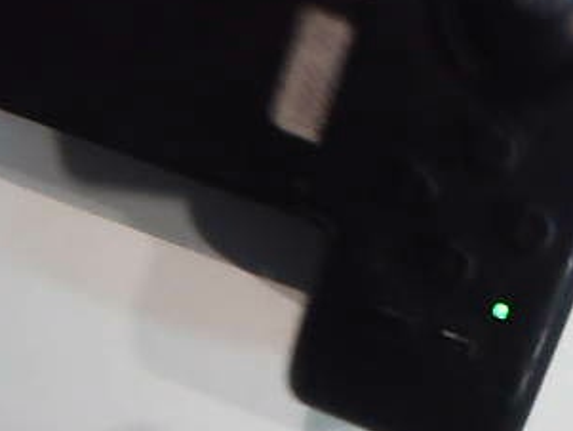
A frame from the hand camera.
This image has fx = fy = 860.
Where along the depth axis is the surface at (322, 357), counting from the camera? 133 mm or so.
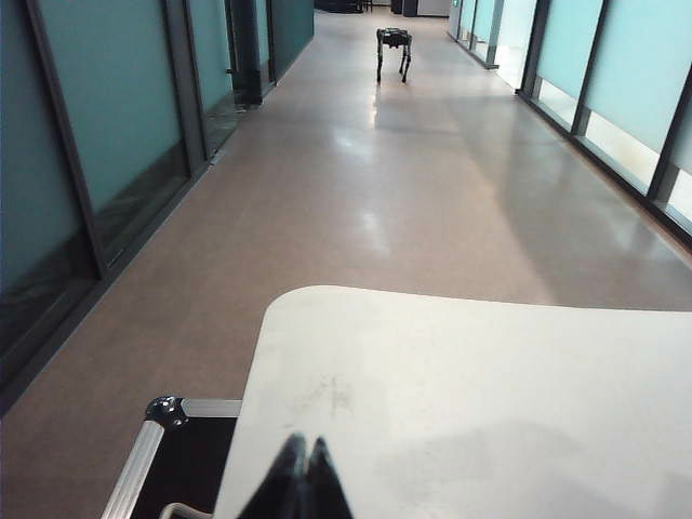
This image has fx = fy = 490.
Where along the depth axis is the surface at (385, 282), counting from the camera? 1561 mm or so.
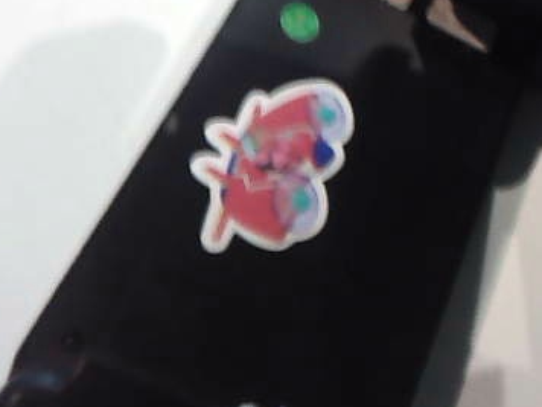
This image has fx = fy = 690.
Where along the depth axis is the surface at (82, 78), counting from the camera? 188 mm or so.
